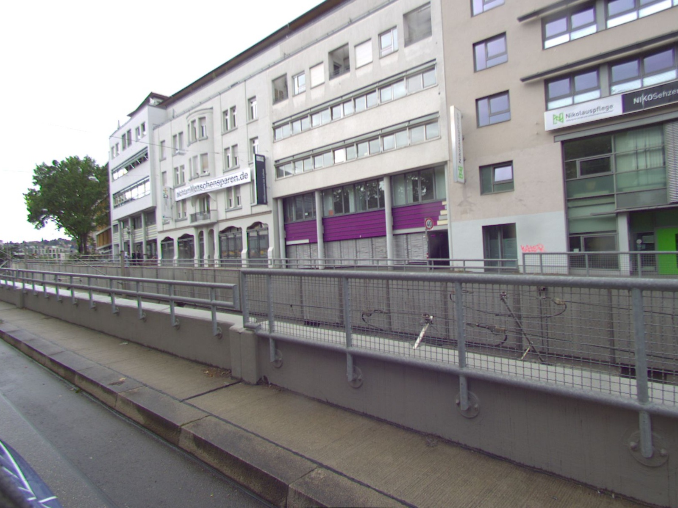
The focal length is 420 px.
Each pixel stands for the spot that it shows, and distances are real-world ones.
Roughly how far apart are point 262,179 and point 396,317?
24.7 meters

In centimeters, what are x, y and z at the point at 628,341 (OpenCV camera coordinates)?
(614, 181, 882)

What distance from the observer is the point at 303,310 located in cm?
1571

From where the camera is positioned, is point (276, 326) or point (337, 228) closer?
point (276, 326)

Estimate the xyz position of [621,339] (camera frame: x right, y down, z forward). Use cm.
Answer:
(604, 178, 892)

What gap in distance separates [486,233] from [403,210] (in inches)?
228

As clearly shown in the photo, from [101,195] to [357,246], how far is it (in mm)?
58516

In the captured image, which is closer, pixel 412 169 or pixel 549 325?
pixel 549 325

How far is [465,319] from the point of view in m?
11.3

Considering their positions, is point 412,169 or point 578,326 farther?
point 412,169

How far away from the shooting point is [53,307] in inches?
362

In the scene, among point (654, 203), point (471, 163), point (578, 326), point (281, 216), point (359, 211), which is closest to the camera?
point (578, 326)

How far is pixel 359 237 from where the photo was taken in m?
29.6

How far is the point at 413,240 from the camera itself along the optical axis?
1058 inches

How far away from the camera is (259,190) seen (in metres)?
34.6

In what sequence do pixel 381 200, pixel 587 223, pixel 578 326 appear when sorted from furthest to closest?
pixel 381 200, pixel 587 223, pixel 578 326

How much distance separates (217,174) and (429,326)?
32618mm

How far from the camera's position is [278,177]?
114 ft

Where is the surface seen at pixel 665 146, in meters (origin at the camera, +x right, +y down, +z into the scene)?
(14.18, -4.55, 18.00)

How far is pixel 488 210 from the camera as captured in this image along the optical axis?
22714 millimetres

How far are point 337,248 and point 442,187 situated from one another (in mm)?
9202

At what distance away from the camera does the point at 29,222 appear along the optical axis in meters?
67.2

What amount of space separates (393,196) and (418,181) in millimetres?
2117
